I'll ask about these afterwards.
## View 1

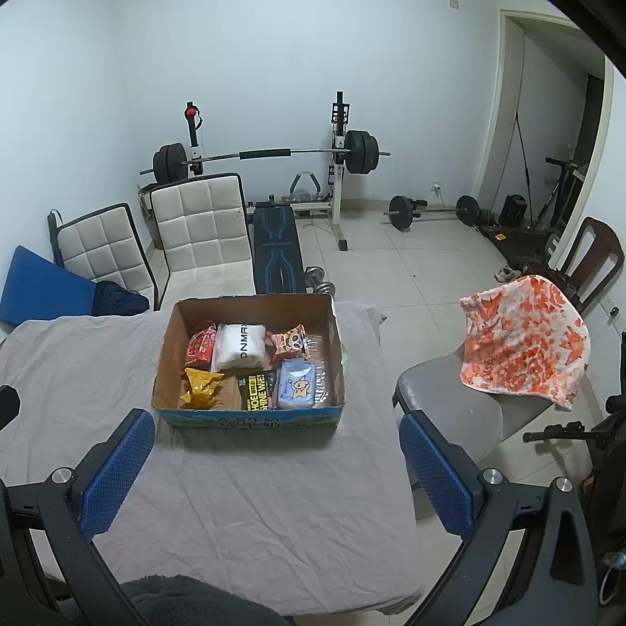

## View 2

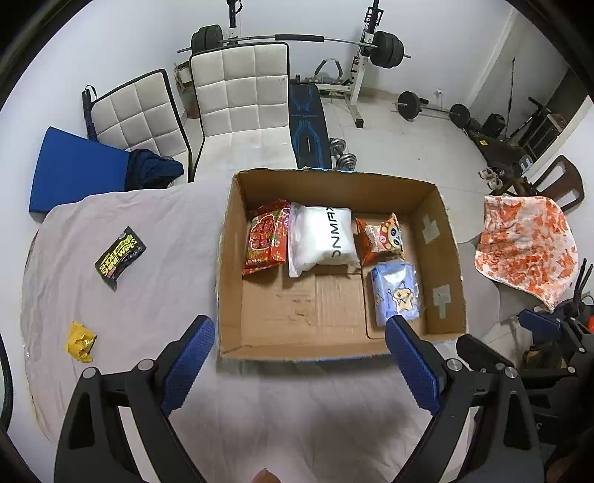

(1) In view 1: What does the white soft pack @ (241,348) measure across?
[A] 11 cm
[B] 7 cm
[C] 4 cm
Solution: [A]
